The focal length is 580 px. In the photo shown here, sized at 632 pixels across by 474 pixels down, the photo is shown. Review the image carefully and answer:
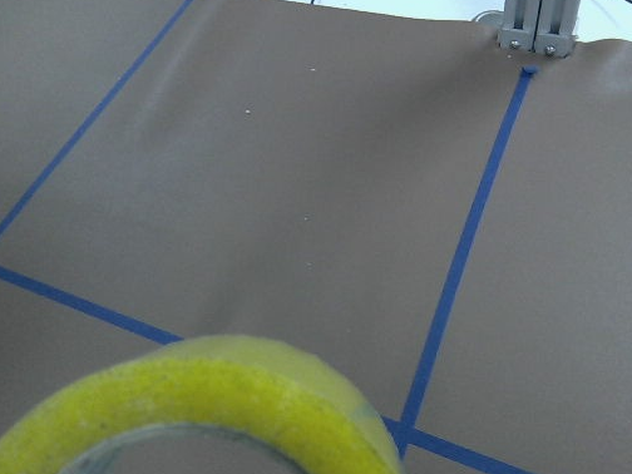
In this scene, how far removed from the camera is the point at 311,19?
0.63 m

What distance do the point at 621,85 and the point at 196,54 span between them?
1.386ft

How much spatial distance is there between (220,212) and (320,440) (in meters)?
0.41

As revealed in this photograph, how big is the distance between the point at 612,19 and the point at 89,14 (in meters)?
0.63

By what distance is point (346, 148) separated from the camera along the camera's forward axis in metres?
0.52

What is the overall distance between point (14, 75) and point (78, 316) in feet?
1.15

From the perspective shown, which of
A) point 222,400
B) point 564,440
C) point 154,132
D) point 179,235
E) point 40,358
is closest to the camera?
point 222,400

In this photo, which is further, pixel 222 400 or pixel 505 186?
pixel 505 186

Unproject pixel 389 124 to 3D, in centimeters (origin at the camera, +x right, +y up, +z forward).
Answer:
(6.7, 10.2, 52.4)

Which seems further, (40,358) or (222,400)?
(40,358)

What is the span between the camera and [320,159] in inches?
20.27

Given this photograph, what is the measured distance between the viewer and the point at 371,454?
0.11m

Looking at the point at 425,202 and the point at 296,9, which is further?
the point at 296,9

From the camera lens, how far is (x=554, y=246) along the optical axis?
1.399 ft

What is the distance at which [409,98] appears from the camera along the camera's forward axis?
53.7cm

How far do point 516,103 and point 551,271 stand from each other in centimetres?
17.3

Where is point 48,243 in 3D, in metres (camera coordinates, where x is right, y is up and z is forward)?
(-0.235, -0.006, 0.516)

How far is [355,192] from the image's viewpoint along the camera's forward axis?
0.49 m

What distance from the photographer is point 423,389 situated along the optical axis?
386mm

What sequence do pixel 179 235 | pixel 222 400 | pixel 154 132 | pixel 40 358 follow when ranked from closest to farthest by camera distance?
pixel 222 400 < pixel 40 358 < pixel 179 235 < pixel 154 132

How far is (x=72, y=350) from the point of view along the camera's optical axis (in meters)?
0.45

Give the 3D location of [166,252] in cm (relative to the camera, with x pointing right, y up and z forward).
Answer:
(-12.5, -1.3, 48.8)

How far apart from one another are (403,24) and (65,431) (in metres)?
0.57
